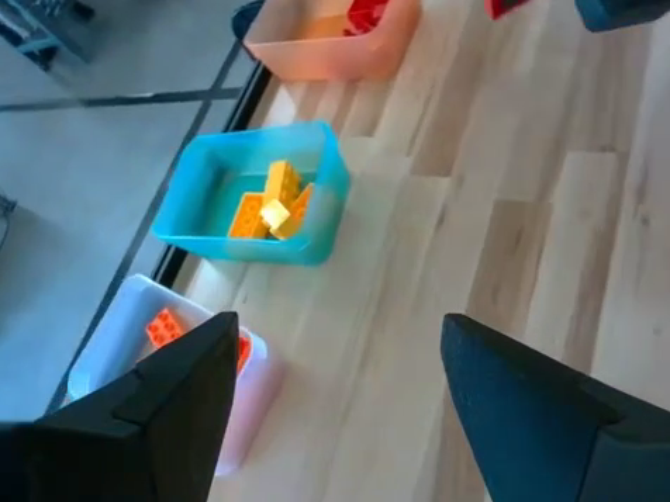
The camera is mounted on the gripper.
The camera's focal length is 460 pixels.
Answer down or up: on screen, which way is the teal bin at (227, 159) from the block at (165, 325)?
Up.
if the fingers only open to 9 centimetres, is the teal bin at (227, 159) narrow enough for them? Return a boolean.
False
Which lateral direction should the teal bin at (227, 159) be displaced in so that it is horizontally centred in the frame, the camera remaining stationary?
Right.
